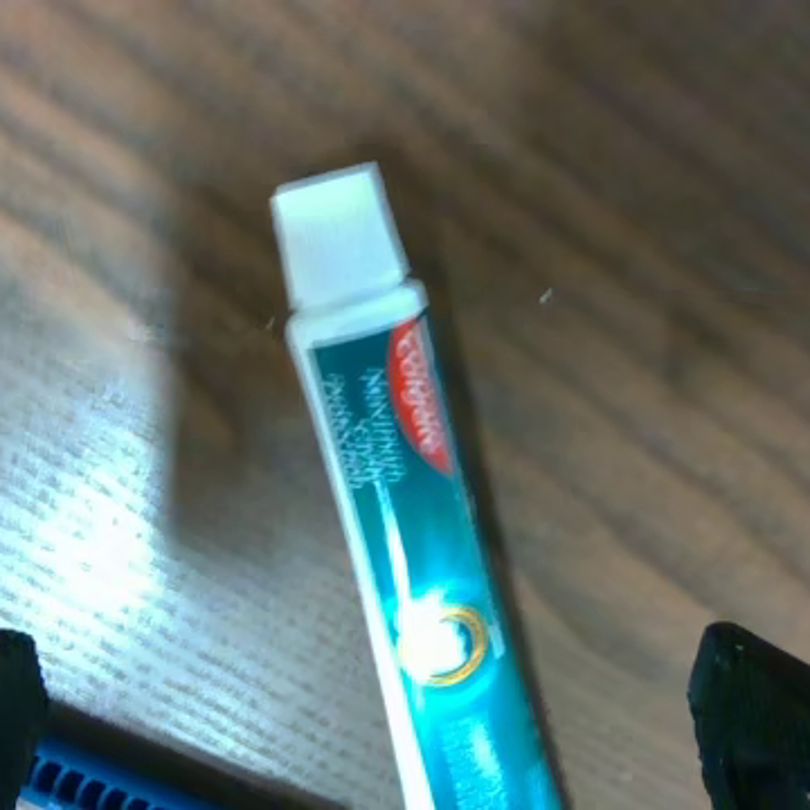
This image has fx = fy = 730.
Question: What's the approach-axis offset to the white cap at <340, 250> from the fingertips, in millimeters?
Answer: 36

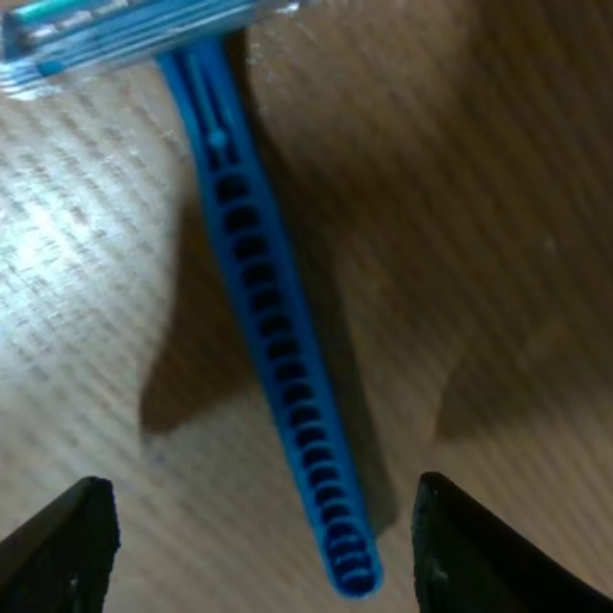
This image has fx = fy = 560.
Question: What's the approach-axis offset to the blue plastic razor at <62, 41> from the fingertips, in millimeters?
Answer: 12

